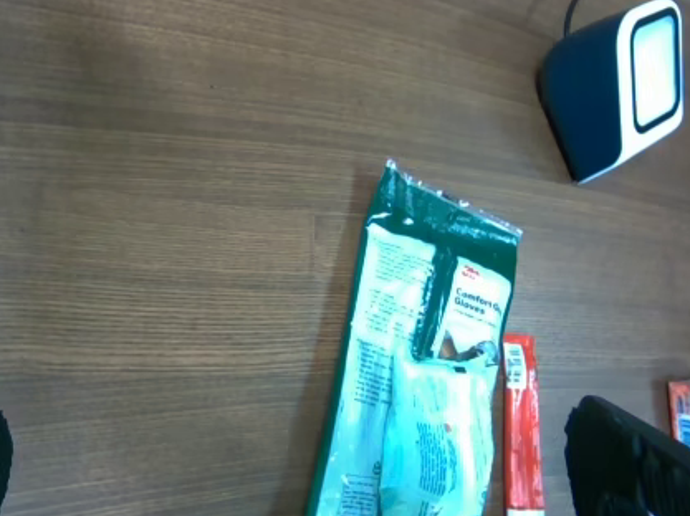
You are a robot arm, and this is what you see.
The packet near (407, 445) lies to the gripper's right.
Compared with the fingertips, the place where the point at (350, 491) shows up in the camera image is lower.
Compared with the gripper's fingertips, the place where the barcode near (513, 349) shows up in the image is higher.
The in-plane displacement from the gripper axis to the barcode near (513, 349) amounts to 16.6 cm right and 17.6 cm down.
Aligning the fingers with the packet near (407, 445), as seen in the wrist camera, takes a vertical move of 17.5 cm down.
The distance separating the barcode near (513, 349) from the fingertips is 35.0 cm.
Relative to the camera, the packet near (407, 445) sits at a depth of 31.6 cm.
